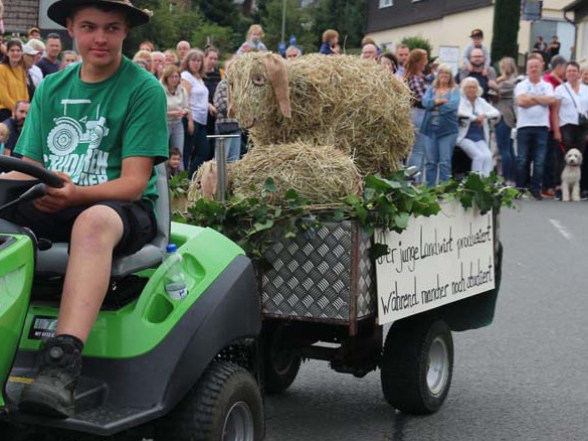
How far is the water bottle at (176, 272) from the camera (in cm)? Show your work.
Endpoints: (169, 244), (178, 300)
True size ≈ 21.7 cm
Size in the image = √((178 − 169)² + (300 − 244)²) = 57 px
Focal length ≈ 1360 px
Distance from the camera = focal length × true size / size in the image = 1360 × 21.7 / 57 = 517.8 cm
